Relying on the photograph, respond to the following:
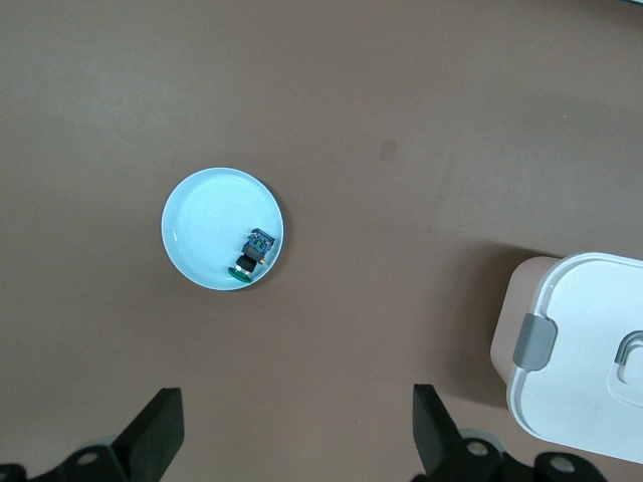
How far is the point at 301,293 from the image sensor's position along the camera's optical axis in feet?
1.998

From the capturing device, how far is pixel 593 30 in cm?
54.9

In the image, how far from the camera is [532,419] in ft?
1.506

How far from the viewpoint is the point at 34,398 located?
644 millimetres

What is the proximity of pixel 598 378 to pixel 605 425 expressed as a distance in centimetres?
6.0

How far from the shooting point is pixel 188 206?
0.594 m

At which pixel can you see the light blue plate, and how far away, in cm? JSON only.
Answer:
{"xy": [205, 226], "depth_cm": 59.7}

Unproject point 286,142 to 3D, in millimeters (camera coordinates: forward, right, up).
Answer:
(582, -57, 154)

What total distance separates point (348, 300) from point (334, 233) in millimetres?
108

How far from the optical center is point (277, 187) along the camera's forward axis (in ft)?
1.938

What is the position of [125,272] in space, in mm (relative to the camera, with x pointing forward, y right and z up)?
(613, -316, -43)

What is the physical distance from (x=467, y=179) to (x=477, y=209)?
4.8 cm

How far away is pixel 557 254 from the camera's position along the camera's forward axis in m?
0.589

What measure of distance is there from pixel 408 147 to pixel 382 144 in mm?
39

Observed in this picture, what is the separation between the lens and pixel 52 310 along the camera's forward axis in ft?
2.049

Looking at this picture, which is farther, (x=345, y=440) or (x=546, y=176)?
(x=345, y=440)

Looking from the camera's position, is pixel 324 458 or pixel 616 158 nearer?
pixel 616 158

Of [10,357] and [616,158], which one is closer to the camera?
[616,158]
